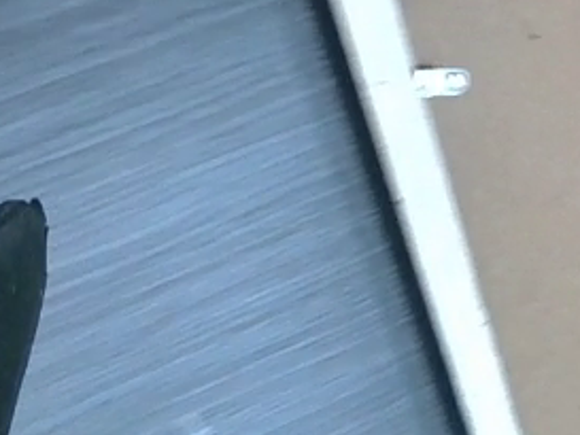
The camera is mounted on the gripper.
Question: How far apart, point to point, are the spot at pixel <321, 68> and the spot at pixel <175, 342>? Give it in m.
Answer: 0.085m

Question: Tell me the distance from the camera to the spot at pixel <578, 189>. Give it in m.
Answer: 0.274m

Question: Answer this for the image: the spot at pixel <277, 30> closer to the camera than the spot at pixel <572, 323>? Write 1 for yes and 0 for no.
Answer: 1

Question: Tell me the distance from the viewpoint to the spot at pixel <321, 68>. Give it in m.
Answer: 0.239m

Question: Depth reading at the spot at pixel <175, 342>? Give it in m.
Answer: 0.259m

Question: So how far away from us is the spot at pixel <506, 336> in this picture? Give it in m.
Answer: 0.287m

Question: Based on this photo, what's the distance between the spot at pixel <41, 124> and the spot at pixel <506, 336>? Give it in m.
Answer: 0.154m

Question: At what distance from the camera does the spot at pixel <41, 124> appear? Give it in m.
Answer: 0.221m

